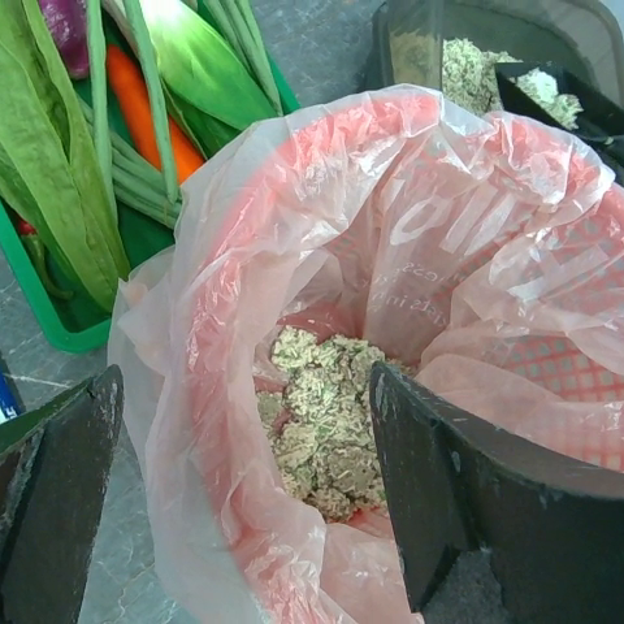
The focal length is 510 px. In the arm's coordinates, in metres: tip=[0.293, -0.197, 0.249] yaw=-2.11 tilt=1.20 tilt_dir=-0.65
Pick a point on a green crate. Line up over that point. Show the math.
Green crate: at (69, 334)
Where the gripper would land: (234, 386)
Error right in the image ≈ -0.063 m
Error up in the image ≈ 0.057 m
Image right, in the arm's axes = (cos(yaw), sin(yaw)) = (cos(-2.11), sin(-2.11)) = (-0.513, -0.858)
Image up, in the arm's axes = (-sin(yaw), cos(yaw)) = (0.858, -0.513)
Move = error right × image right + error up × image up = -0.063 × (-0.513, -0.858) + 0.057 × (0.858, -0.513) = (0.081, 0.025) m
New position = tip + move = (0.293, -0.197) + (0.081, 0.025) = (0.374, -0.172) m
Length of the move = √(0.081² + 0.025²) = 0.085 m
Lined up before moving (within 0.02 m)? 0.085 ≥ 0.02, so no
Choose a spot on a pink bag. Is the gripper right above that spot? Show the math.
Pink bag: at (410, 224)
Where the gripper would land: (234, 386)
Error right in the image ≈ 0.111 m
Error up in the image ≈ 0.103 m
Image right, in the arm's axes = (cos(yaw), sin(yaw)) = (cos(-2.11), sin(-2.11)) = (-0.513, -0.858)
Image up, in the arm's axes = (-sin(yaw), cos(yaw)) = (0.858, -0.513)
Move = error right × image right + error up × image up = 0.111 × (-0.513, -0.858) + 0.103 × (0.858, -0.513) = (0.031, -0.148) m
New position = tip + move = (0.293, -0.197) + (0.031, -0.148) = (0.324, -0.345) m
Length of the move = √(0.031² + (-0.148)²) = 0.151 m
Lined up (within 0.02 m)? 0.151 ≥ 0.02, so no
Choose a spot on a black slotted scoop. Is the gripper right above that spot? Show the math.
Black slotted scoop: at (622, 137)
Where the gripper would land: (234, 386)
Error right in the image ≈ 0.329 m
Error up in the image ≈ 0.222 m
Image right, in the arm's axes = (cos(yaw), sin(yaw)) = (cos(-2.11), sin(-2.11)) = (-0.513, -0.858)
Image up, in the arm's axes = (-sin(yaw), cos(yaw)) = (0.858, -0.513)
Move = error right × image right + error up × image up = 0.329 × (-0.513, -0.858) + 0.222 × (0.858, -0.513) = (0.022, -0.396) m
New position = tip + move = (0.293, -0.197) + (0.022, -0.396) = (0.315, -0.593) m
Length of the move = √(0.022² + (-0.396)²) = 0.397 m
Lined up (within 0.02 m)? 0.397 ≥ 0.02, so no
